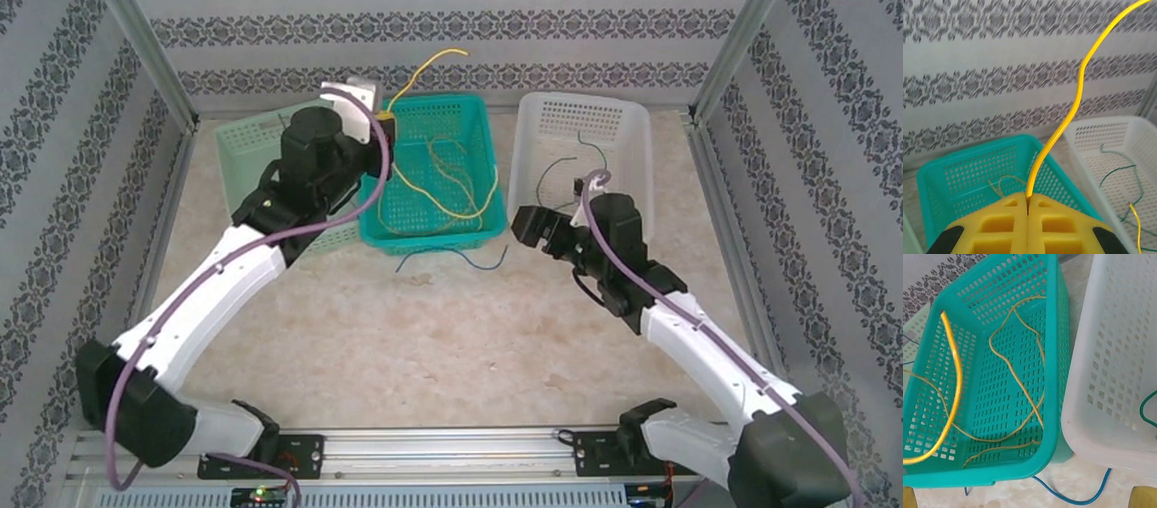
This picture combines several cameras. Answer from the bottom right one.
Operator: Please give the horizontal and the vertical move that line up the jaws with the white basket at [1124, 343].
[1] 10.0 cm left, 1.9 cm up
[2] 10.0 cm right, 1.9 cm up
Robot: 2
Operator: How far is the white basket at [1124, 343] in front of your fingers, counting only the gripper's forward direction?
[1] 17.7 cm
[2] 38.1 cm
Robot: 1
